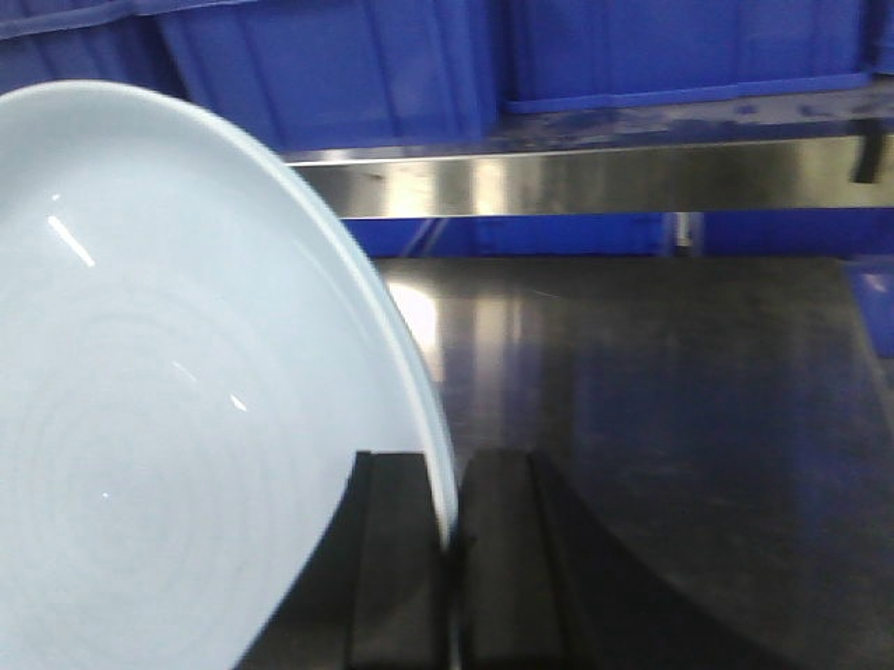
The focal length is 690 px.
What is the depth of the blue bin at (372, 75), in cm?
75.7
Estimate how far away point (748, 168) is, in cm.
57.1
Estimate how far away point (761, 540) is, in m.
0.357
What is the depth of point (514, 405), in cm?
47.2
